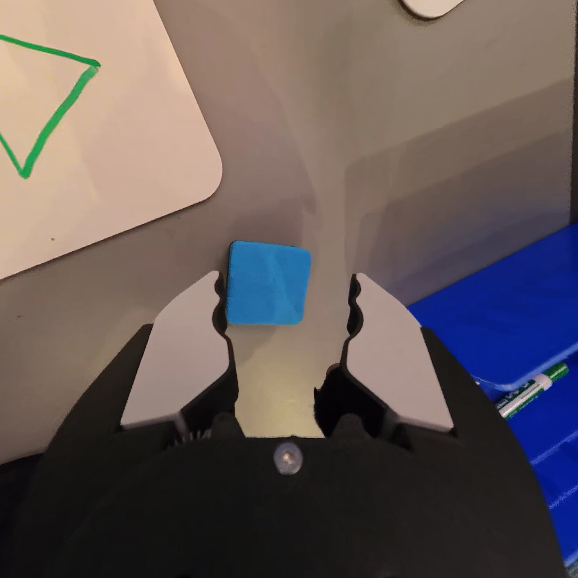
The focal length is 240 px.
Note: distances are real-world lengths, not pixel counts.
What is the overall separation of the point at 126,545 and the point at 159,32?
0.631ft

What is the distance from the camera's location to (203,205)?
14.7cm

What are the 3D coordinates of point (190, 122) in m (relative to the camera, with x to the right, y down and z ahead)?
(-0.054, -0.092, 0.134)

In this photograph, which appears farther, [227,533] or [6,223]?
[6,223]

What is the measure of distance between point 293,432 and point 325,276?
0.139 meters

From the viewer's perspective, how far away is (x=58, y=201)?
0.127 meters

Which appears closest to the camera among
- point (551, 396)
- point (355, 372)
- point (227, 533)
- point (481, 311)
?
point (227, 533)

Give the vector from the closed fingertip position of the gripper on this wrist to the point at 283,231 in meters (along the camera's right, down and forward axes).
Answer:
(-0.003, -0.031, 0.020)

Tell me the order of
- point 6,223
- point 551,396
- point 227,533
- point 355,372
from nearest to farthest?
point 227,533 < point 355,372 < point 6,223 < point 551,396

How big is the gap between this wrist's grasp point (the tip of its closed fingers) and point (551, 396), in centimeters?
35.3

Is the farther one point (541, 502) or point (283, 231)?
point (283, 231)

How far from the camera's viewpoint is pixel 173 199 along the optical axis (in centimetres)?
14.1

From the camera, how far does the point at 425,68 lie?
0.162 meters

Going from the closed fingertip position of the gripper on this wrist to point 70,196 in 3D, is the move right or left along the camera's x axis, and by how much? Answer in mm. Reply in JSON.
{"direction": "left", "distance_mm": 114}

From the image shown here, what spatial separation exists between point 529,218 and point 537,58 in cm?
12.1

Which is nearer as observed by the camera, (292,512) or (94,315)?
(292,512)

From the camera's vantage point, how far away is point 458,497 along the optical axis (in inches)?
1.76

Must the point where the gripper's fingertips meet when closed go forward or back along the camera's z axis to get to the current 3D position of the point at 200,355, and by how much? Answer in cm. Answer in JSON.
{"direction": "back", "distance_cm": 6.8}

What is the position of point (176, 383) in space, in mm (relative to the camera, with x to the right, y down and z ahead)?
(-31, 27, 68)

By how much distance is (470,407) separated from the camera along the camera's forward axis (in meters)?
0.064

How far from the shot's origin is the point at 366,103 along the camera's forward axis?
158mm

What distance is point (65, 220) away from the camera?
13.0 centimetres

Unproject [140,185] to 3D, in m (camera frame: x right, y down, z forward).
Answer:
(-0.083, -0.058, 0.135)

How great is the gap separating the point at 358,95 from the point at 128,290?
0.622ft

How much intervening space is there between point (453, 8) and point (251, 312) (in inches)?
9.28

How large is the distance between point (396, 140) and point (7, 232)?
0.774 ft

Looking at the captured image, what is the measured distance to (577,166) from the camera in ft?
0.726
